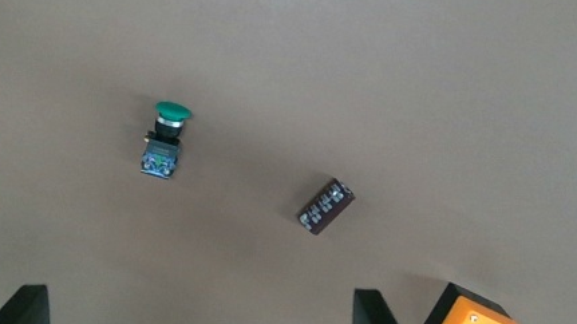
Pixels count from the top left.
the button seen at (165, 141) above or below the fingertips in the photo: above
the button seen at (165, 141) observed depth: 557mm
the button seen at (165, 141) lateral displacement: 66mm left
